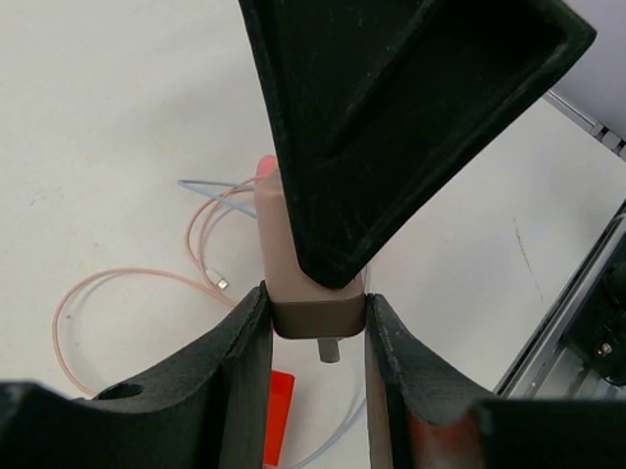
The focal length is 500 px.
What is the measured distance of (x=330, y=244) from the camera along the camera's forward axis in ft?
0.394

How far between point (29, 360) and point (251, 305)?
30.8 centimetres

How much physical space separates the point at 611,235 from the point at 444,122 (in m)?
0.543

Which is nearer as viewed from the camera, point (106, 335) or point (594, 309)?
point (106, 335)

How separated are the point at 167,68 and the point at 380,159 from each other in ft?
1.620

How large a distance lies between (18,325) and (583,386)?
473 millimetres

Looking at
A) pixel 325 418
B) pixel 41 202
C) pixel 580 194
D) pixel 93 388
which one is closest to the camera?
pixel 325 418

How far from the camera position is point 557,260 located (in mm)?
511

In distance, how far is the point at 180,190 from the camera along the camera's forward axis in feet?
1.525

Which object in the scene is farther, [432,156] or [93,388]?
[93,388]

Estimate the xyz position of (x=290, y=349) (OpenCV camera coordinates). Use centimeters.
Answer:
(-0.4, 2.2, 9.7)

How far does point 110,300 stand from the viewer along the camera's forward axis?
399 millimetres

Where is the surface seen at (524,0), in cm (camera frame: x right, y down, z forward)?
(3.5, -3.8, 8.0)

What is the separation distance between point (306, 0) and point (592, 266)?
1.679 feet

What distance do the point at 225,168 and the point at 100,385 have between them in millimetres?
223

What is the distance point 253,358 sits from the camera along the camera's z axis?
9.3cm

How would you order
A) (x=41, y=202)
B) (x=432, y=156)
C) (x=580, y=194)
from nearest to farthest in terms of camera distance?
1. (x=432, y=156)
2. (x=41, y=202)
3. (x=580, y=194)

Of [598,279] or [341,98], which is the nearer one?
[341,98]

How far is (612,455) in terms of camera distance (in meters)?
0.031

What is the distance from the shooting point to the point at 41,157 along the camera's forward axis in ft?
1.491

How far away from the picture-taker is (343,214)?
0.379ft

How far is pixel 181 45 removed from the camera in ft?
1.853

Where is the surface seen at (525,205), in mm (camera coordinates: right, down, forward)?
(238, -32, 544)
